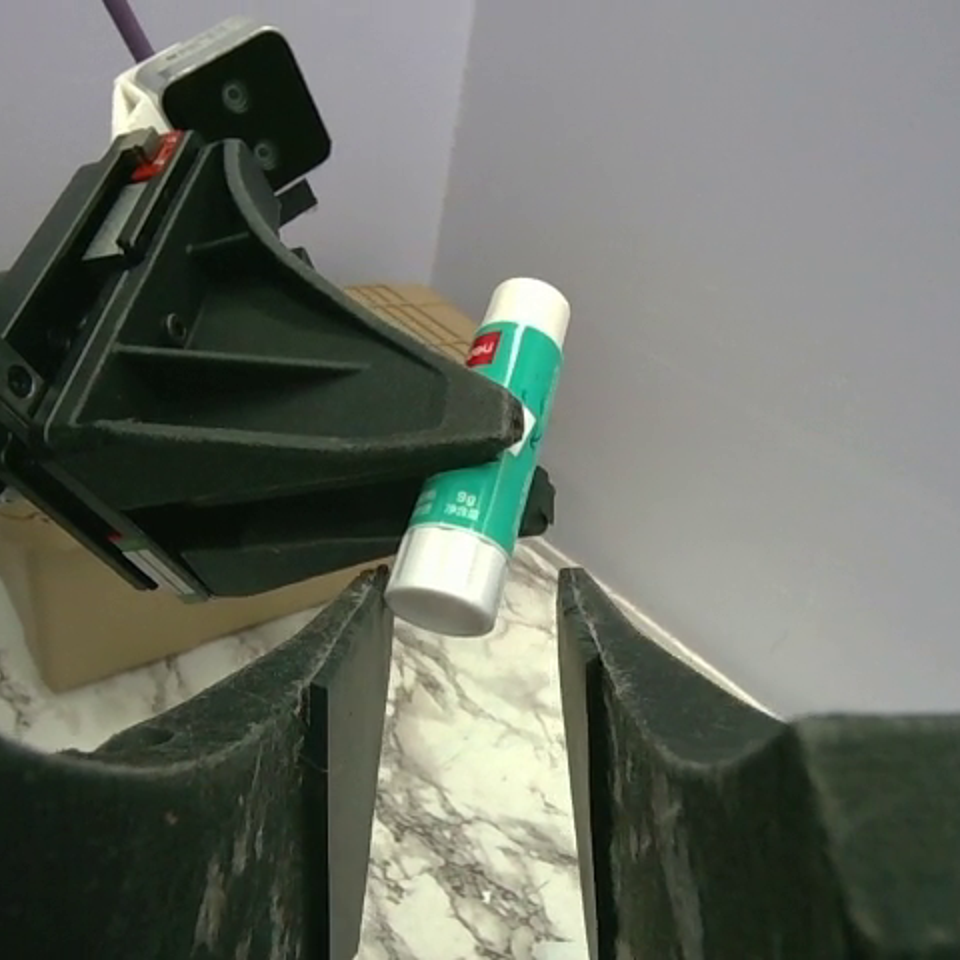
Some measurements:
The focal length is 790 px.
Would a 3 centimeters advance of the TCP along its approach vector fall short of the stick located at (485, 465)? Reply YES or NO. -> NO
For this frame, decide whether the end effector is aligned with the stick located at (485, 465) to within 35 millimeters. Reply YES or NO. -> YES
